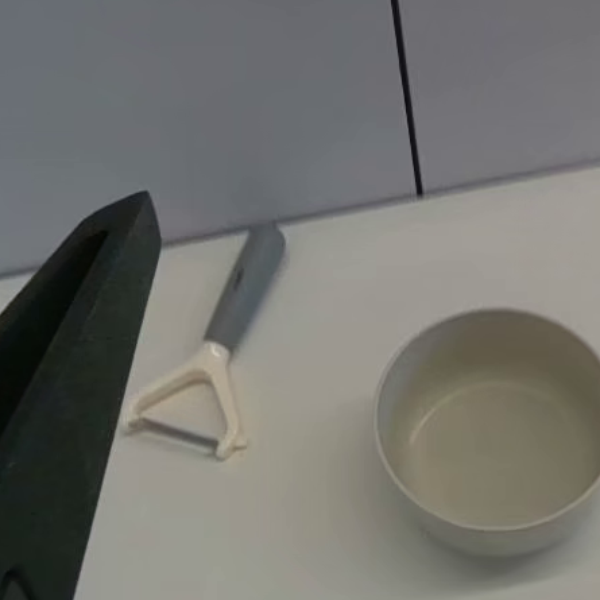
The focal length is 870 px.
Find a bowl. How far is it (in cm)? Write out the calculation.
Position in the image: (494, 390)
Opposite edges: (496, 310), (496, 554)
Apparent size = 554 - 310 = 244 px
Real size ≈ 11.6 cm
Distance from the camera = focal length * real size / apparent size = 870 * 11.6 / 244 = 41.4 cm
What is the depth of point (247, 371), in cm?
49.4
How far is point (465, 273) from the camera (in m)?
0.518
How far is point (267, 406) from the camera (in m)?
0.480
